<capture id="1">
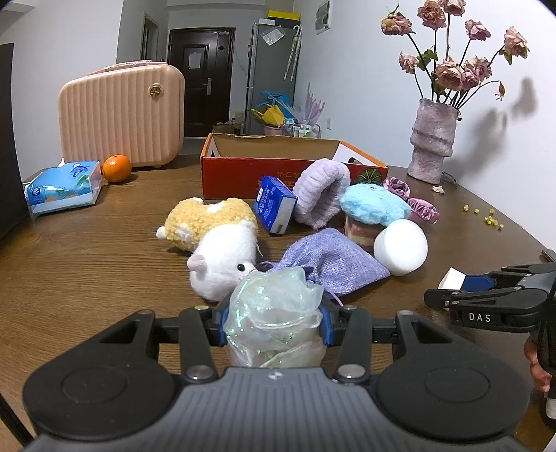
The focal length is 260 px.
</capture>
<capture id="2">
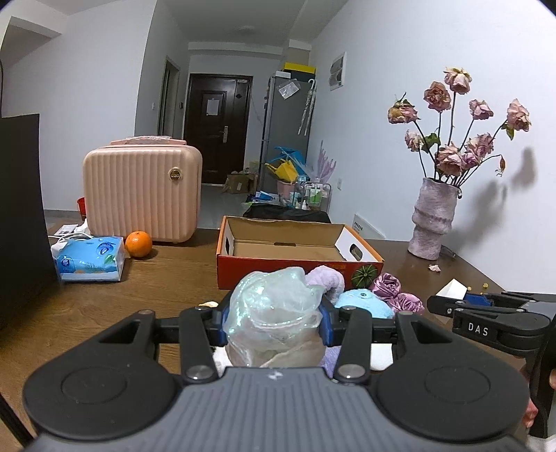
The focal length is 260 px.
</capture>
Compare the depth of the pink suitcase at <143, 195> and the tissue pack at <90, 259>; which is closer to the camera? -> tissue pack
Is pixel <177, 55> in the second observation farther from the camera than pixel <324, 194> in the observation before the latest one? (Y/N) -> Y
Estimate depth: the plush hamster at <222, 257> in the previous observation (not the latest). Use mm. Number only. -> 211
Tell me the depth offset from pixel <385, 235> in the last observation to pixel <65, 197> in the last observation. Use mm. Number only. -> 1027
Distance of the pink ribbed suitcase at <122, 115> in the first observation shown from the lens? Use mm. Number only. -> 437
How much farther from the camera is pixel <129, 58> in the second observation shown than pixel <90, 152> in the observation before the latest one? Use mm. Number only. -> 1504
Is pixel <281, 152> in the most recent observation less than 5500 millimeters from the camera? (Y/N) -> Y
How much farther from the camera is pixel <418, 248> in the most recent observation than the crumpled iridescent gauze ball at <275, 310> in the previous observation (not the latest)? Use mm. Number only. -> 598
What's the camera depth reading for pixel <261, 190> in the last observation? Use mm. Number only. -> 3302
